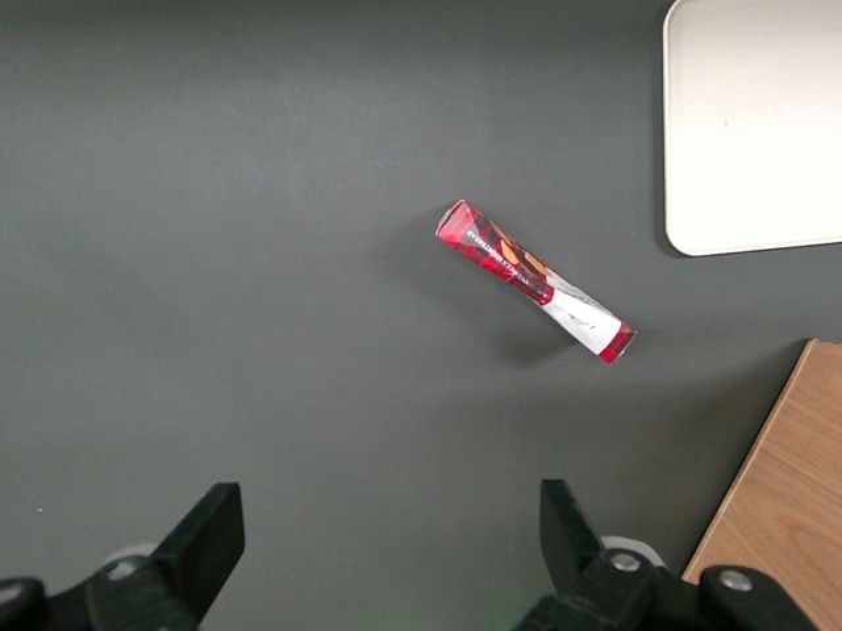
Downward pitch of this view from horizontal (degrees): 79
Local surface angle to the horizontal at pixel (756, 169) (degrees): 1
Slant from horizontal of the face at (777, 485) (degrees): 87
